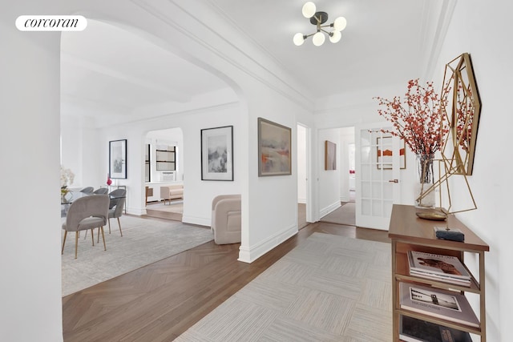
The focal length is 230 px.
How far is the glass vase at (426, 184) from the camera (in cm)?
166.9
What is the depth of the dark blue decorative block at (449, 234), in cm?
104.3
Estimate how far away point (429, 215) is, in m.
1.474
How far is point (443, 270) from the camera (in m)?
1.176
